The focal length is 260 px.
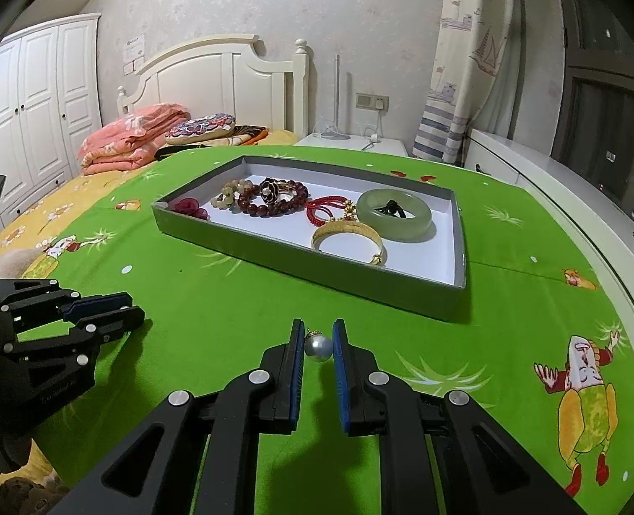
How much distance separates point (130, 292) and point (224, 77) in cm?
155.6

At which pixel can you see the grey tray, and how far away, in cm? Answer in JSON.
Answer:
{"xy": [315, 263], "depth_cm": 17.6}

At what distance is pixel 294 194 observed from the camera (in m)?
0.289

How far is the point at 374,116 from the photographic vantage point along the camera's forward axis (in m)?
1.238

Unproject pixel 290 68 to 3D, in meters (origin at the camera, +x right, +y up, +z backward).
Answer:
(-0.141, 1.018, -1.122)

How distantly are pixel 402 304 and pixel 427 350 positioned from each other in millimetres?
37

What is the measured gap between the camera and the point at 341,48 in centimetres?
102.6

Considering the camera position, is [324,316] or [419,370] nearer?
[419,370]

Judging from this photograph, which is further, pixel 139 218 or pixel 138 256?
pixel 139 218

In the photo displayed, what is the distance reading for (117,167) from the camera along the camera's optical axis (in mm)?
1087

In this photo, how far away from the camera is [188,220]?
21.1 centimetres

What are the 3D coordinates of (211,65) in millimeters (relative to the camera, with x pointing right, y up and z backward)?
(-633, 1167, -1152)

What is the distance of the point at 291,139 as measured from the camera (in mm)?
1226

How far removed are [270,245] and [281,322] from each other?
56mm

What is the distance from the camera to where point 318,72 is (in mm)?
1143

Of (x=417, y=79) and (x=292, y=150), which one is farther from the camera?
(x=417, y=79)

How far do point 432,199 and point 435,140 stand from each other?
86.4 centimetres

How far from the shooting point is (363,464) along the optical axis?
94 mm
